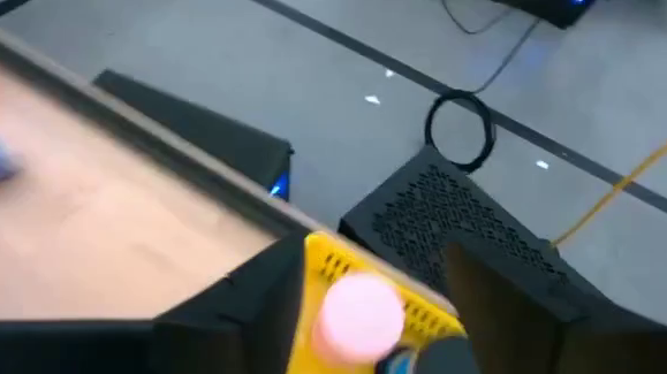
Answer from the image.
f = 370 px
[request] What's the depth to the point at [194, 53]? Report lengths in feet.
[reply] about 4.8 feet
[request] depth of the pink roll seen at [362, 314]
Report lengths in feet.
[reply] about 0.6 feet
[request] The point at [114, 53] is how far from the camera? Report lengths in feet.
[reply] about 4.6 feet
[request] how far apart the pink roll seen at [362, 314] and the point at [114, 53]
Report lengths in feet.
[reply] about 5.2 feet
